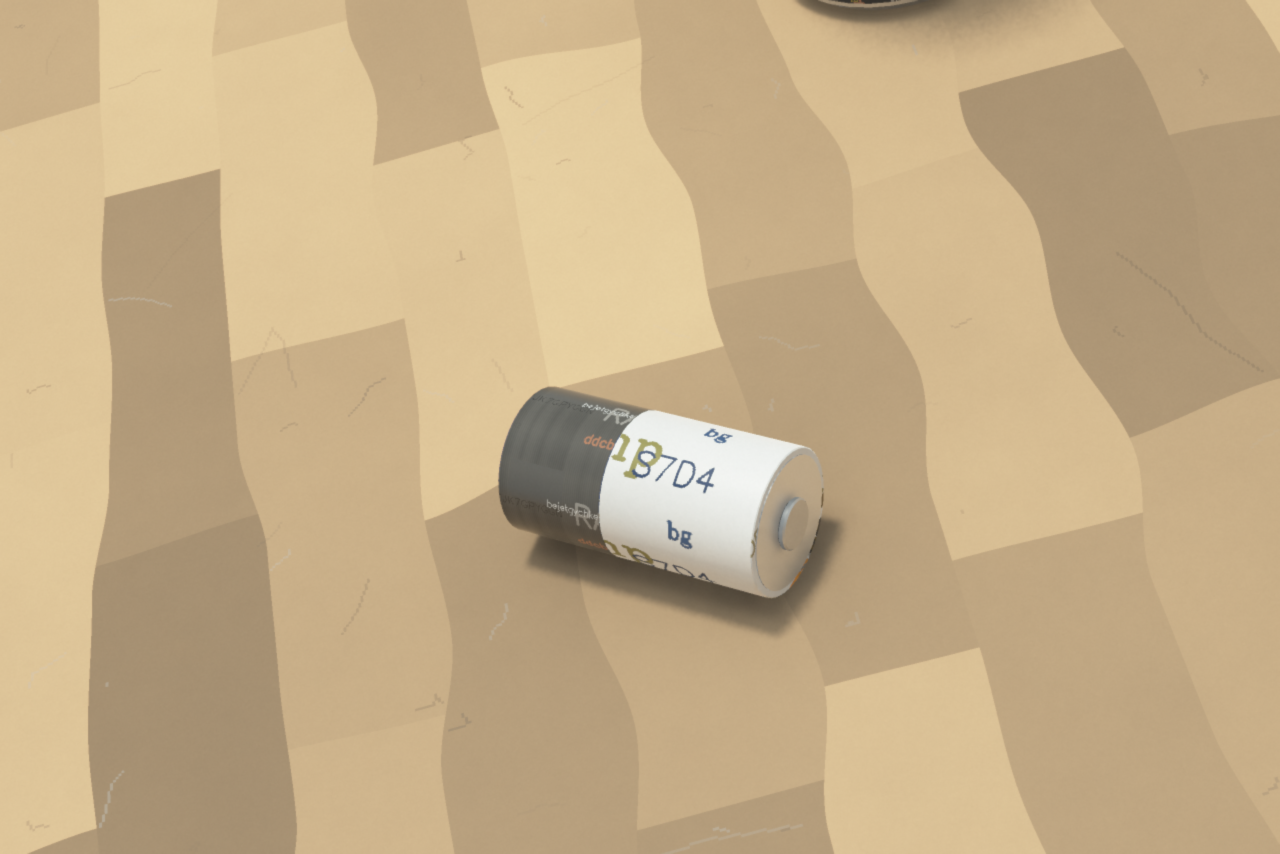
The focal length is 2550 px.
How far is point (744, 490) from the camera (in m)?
0.415
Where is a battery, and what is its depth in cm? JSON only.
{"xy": [662, 490], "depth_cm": 42.1}
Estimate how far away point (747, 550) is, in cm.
41.4
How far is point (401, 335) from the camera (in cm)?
49.7
